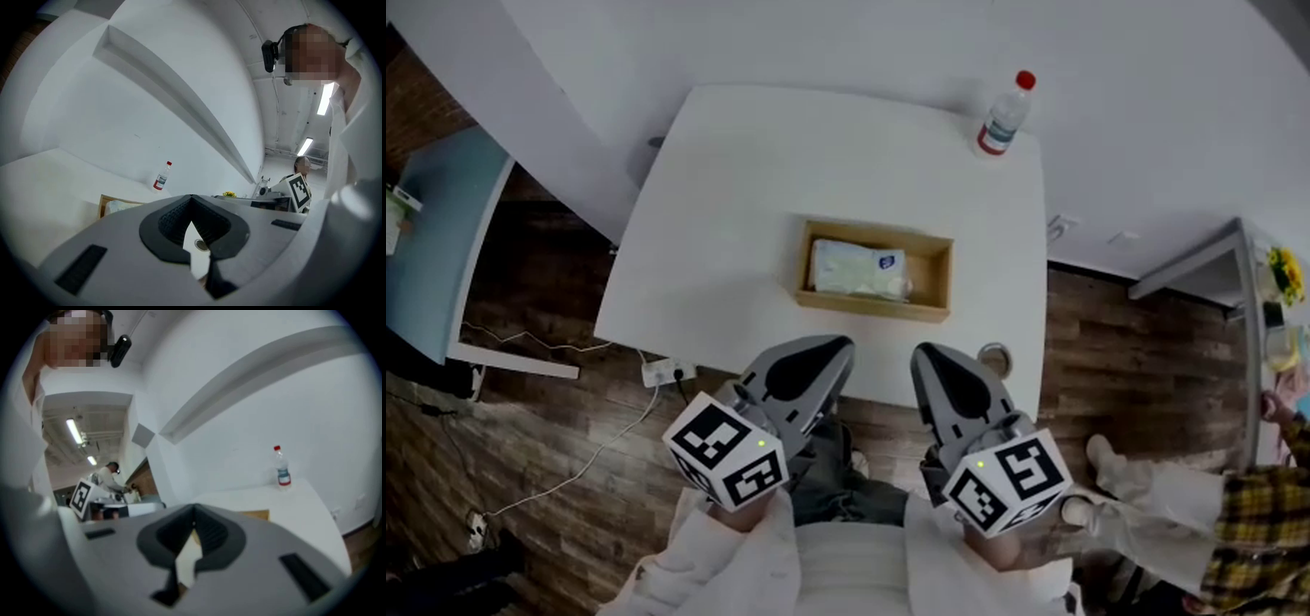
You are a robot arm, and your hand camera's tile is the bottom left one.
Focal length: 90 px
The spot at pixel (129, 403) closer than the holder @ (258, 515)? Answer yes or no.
No
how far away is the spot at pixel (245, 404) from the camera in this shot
~46.4 centimetres
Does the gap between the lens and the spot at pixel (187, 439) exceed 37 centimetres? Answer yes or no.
Yes
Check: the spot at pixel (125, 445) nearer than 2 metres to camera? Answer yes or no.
No
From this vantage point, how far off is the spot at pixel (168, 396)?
~68.0 centimetres
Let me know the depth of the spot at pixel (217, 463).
~67.9 centimetres
